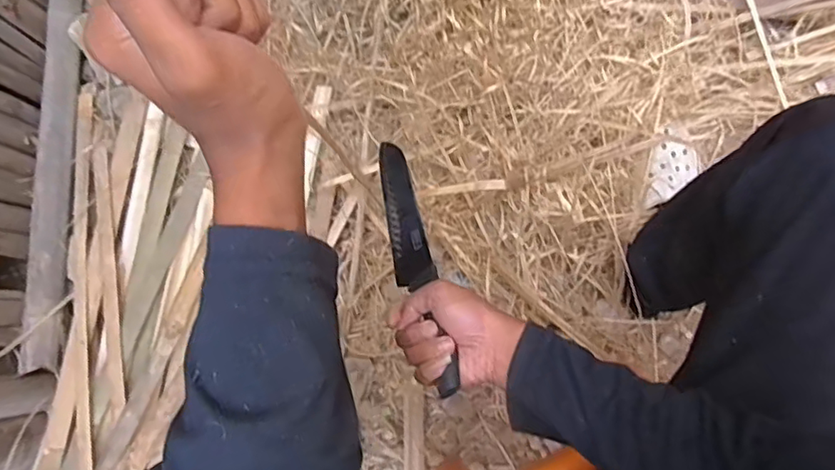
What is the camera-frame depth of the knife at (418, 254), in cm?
55.1
